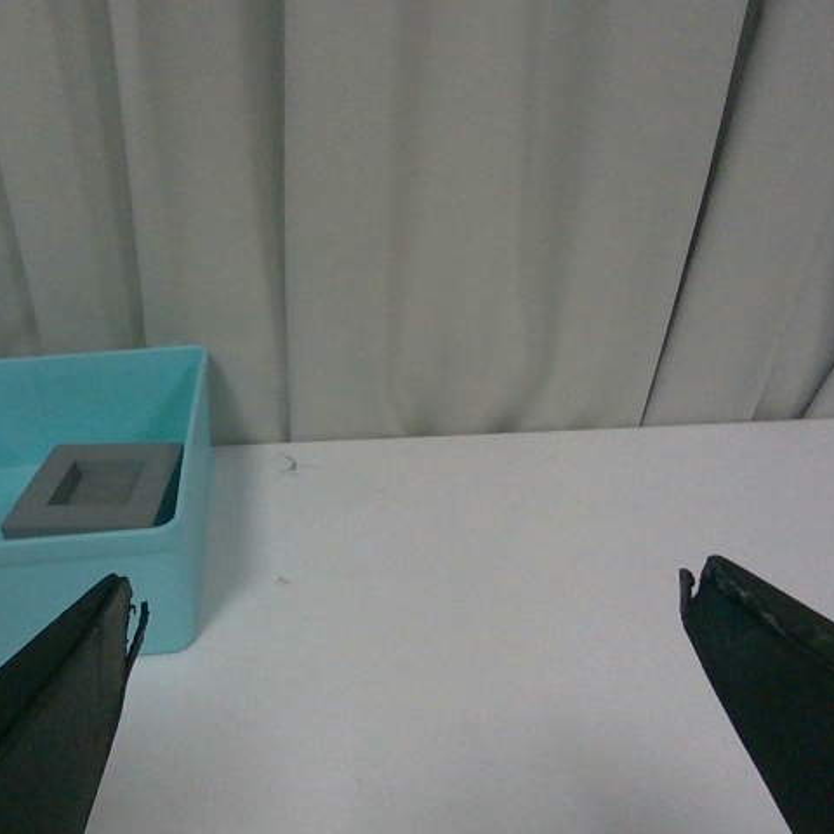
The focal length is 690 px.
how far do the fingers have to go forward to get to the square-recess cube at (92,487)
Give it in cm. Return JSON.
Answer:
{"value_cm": 29.0}
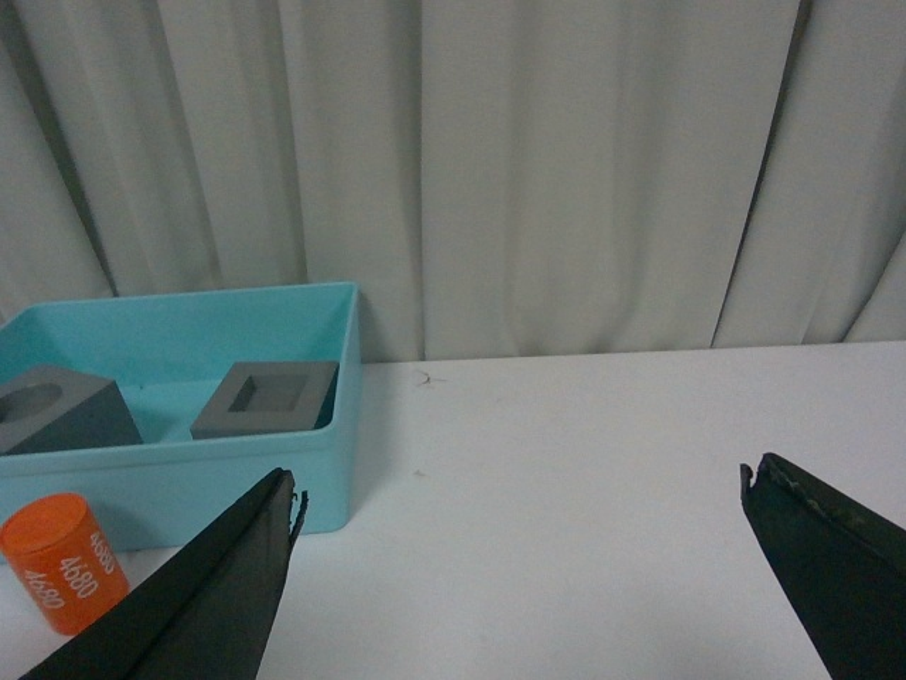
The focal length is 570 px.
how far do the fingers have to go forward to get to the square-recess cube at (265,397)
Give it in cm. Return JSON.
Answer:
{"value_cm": 29.0}
